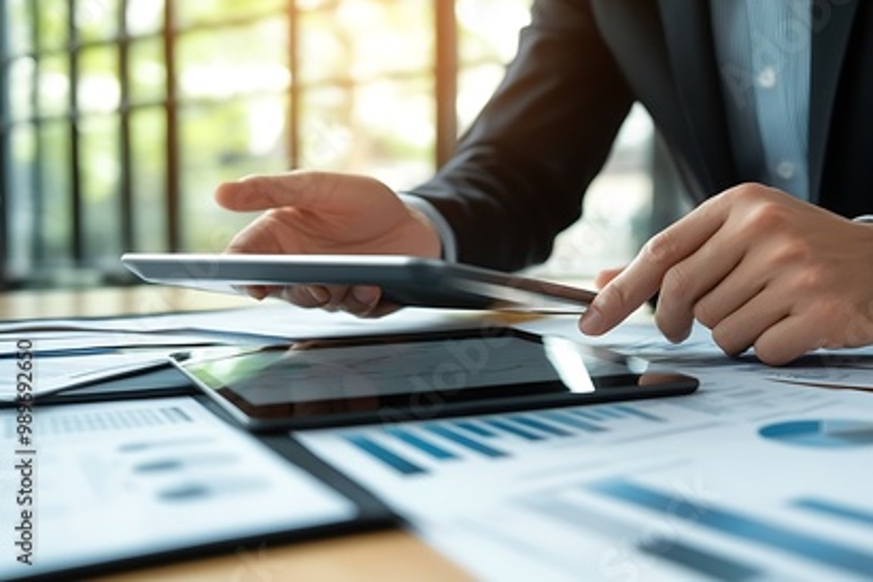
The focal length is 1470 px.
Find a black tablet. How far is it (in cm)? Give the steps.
Position in the image: (417, 379)
Opposite edges: (196, 383), (693, 379)
Apparent size = √((693 - 196)² + (383 - 379)²) = 497 px
Actual size ≈ 22.3 cm
Distance = focal length × actual size / apparent size = 1470 × 22.3 / 497 = 66.0 cm
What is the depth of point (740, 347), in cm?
76.4
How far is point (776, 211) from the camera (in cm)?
76.7
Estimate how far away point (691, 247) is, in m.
0.77
